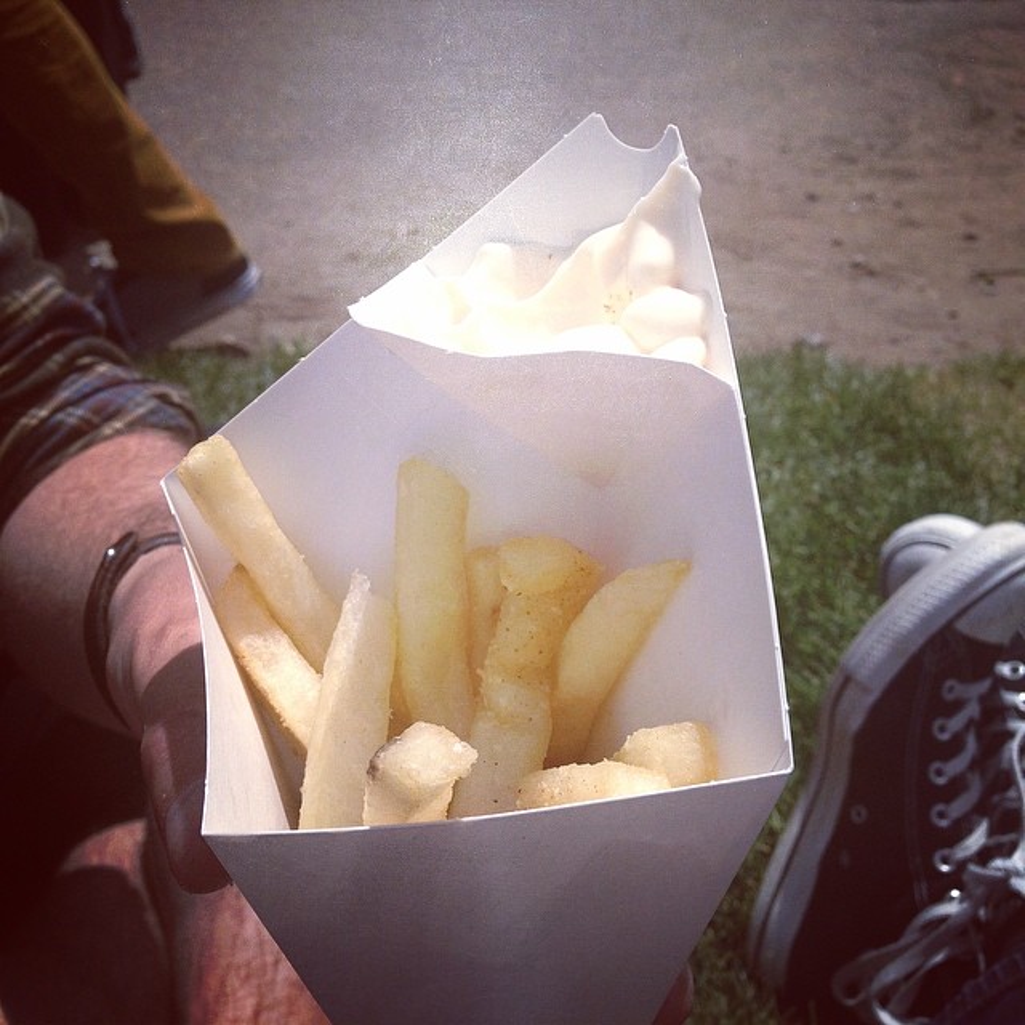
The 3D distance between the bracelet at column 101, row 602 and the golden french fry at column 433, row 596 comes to 14.6 cm.
